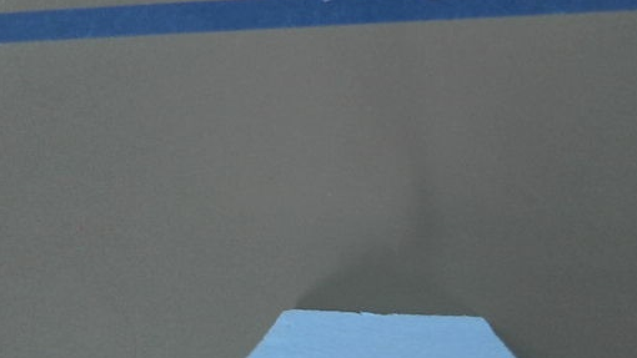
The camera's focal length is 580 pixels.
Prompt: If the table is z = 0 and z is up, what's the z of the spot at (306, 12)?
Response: roughly 0.0 cm

